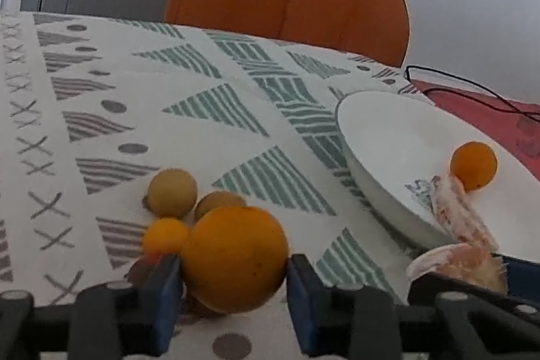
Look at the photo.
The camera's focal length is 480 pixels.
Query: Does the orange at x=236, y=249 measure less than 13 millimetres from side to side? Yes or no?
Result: No
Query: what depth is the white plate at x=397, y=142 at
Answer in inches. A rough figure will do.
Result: 15 inches
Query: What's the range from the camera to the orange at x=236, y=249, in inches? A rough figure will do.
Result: 5 inches
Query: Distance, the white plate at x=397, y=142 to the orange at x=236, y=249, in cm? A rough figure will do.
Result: 28 centimetres
